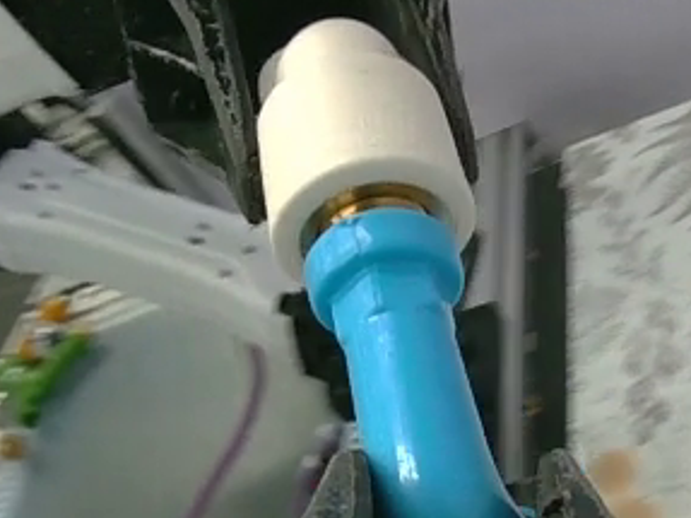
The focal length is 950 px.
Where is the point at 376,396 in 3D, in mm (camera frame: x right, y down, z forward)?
(5, 21, 143)

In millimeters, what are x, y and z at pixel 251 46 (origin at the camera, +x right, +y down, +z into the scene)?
(-22, -52, 249)

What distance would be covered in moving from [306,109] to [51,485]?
0.698m

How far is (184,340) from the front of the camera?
2.761 feet

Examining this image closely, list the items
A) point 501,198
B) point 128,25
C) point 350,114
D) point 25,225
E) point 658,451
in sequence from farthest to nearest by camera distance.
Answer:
point 501,198 → point 25,225 → point 658,451 → point 128,25 → point 350,114

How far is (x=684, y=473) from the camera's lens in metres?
0.464

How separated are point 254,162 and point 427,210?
0.041m

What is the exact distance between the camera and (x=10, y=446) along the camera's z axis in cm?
84.4

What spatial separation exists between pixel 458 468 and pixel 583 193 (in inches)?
22.51

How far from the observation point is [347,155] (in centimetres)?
16.3

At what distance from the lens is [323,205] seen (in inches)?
6.53

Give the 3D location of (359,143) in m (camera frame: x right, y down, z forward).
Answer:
(0.003, -0.019, 0.164)

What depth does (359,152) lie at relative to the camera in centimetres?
16.3

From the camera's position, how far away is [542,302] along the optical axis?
0.626 m

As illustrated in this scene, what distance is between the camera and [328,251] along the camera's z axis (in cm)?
16.0

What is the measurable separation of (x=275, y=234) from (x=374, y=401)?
1.59 inches

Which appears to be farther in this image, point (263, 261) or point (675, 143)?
point (675, 143)

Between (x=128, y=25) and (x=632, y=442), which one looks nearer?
(x=128, y=25)

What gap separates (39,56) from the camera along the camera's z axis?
0.411m

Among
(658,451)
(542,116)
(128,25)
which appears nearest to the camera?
(128,25)

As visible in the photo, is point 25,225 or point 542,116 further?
point 542,116

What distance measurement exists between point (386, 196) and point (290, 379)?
0.558m

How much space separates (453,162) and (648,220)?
0.484m
